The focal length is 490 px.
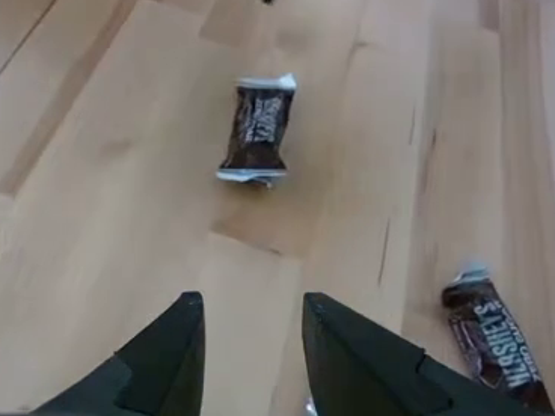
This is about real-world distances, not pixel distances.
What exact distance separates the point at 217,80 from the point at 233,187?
0.231ft

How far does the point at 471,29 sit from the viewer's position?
334mm

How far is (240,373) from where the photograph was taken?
7.31 inches

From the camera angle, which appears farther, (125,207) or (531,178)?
(531,178)

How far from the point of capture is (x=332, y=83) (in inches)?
11.13

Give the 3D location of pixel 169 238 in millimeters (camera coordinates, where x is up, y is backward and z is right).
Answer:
(-14, -210, -48)

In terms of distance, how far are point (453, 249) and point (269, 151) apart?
0.10 metres

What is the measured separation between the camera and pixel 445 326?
0.21m

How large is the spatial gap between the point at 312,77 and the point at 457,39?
0.11 metres

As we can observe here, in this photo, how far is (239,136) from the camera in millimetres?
236

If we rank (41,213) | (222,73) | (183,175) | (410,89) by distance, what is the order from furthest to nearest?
(410,89) → (222,73) → (183,175) → (41,213)

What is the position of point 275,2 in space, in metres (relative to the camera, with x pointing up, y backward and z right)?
(0.129, -0.313, -0.003)

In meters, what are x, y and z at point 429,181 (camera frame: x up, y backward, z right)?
(0.013, -0.257, 0.074)

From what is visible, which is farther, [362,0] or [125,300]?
[362,0]

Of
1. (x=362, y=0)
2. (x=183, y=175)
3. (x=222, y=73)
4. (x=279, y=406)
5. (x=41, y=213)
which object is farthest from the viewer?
(x=362, y=0)

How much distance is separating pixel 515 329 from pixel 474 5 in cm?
23.5

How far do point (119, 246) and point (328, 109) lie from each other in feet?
0.44

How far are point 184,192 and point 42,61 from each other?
0.368 feet

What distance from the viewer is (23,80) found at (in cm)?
24.1

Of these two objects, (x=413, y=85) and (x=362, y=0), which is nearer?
(x=413, y=85)

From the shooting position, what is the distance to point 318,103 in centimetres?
27.2

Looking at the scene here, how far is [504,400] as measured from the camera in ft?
0.22

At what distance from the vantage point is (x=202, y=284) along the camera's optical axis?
202mm
